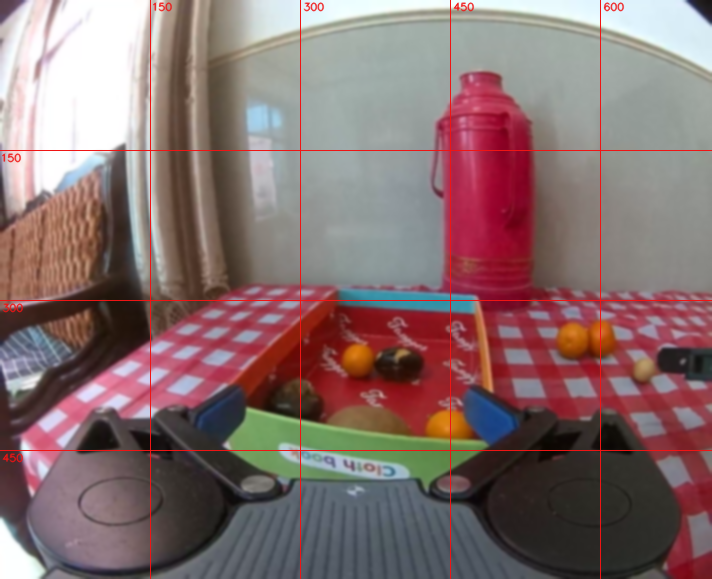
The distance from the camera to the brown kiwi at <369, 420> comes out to 0.17 metres.
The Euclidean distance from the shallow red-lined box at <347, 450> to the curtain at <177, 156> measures 0.61 metres.
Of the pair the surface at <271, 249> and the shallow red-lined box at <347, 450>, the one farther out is the surface at <271, 249>.
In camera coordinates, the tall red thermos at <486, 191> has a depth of 0.37 metres.
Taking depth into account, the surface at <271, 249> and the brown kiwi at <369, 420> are 0.52 metres apart.
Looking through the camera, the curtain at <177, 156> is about 0.52 metres away.
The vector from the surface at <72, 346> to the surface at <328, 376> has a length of 0.75 metres.
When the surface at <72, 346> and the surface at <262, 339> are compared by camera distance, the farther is the surface at <72, 346>.
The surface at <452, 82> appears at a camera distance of 0.45 metres.
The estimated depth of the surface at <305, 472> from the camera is 0.17 metres.
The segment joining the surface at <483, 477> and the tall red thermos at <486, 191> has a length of 0.38 metres.
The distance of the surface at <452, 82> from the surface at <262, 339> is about 0.50 metres.
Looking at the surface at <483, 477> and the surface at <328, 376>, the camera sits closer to the surface at <483, 477>.
